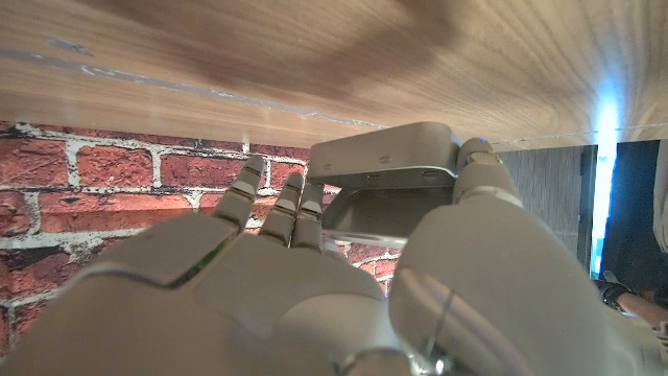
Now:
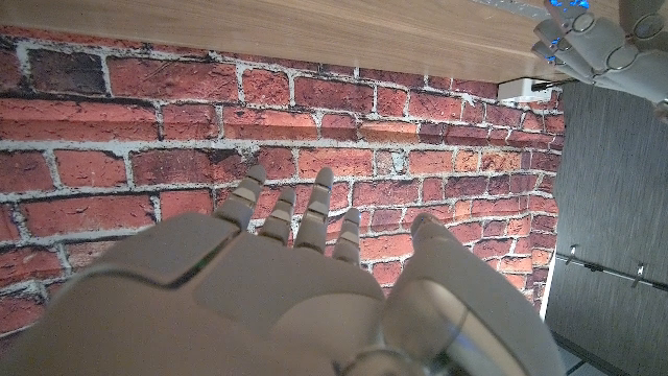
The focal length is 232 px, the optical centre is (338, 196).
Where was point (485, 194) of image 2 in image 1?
[386, 255]
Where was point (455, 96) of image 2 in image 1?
hidden
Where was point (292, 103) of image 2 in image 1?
[157, 184]
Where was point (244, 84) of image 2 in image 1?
[80, 164]
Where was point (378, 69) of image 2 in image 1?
[271, 144]
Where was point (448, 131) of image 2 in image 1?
hidden
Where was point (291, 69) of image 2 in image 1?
[157, 145]
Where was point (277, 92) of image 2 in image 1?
[133, 172]
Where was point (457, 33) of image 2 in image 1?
[333, 133]
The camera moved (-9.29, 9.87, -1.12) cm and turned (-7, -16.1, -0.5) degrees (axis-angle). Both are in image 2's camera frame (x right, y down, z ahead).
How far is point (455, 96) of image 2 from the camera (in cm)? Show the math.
Same point in image 1: hidden, so can't triangulate
Depth ≈ 64.4 cm
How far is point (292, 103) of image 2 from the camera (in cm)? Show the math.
Same point in image 1: (157, 184)
Lens distortion: small, but non-square pixels can throw off triangulation
Depth ≈ 46.4 cm
